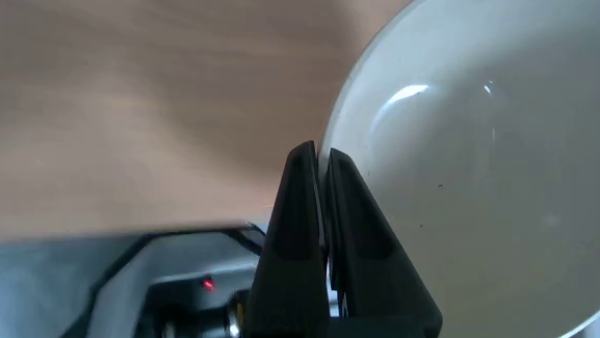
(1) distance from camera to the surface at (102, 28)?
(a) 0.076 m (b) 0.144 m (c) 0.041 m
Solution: (b) 0.144 m
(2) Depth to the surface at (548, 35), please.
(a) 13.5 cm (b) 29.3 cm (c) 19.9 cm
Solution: (a) 13.5 cm
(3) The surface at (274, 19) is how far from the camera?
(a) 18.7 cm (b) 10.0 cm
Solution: (a) 18.7 cm
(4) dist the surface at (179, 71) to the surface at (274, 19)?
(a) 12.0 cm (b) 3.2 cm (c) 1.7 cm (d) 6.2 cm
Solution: (d) 6.2 cm
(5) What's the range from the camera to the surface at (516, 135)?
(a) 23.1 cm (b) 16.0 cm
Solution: (b) 16.0 cm
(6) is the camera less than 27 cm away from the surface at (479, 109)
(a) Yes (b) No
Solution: (a) Yes
